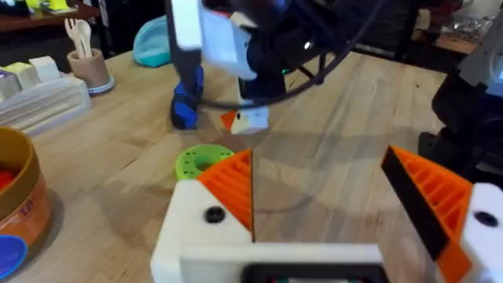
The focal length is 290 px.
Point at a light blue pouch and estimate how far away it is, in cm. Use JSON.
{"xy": [151, 46], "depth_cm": 65.7}
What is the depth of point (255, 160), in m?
0.436
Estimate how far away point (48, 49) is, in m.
2.584
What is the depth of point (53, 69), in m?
0.470
